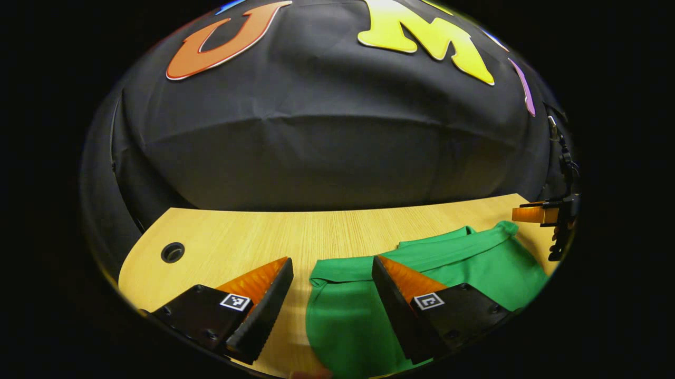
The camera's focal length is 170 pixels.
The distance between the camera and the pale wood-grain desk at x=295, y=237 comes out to 22.2 cm.
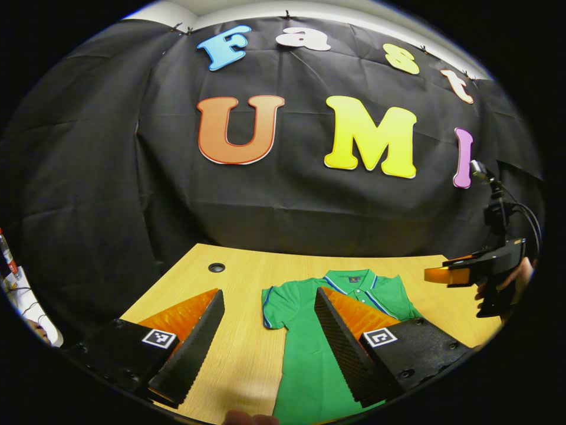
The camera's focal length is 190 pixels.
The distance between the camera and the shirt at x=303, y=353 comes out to 24.3 cm.
